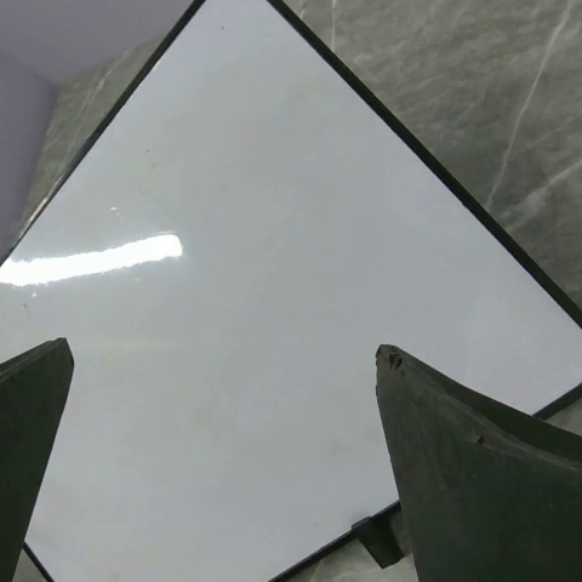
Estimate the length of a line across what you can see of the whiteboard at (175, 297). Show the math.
Physical size ≈ 29.0 cm
Endpoints: (63, 180), (379, 510)
Size in the image = √((379 - 63)² + (510 - 180)²) = 457 px
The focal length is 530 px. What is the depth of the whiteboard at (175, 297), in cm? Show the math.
Depth = focal length × physical size / size in the image = 530 × 29.0 / 457 = 33.6 cm
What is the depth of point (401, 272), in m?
0.285
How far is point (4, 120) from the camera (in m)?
0.849
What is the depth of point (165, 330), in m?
0.343
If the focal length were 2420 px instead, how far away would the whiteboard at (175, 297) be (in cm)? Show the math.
Depth = focal length × physical size / size in the image = 2420 × 29.0 / 457 = 153.6 cm
